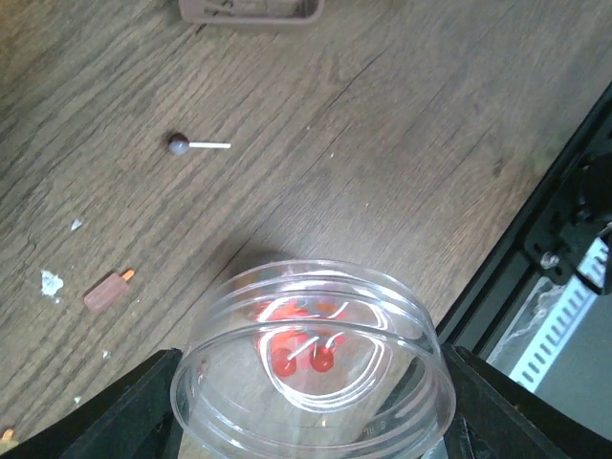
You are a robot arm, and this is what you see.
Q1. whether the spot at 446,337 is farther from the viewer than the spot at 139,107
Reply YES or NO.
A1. YES

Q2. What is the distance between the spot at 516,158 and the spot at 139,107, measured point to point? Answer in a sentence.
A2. Between the spot at 516,158 and the spot at 139,107, the distance is 12.8 inches.

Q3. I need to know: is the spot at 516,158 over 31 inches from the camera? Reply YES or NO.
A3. NO

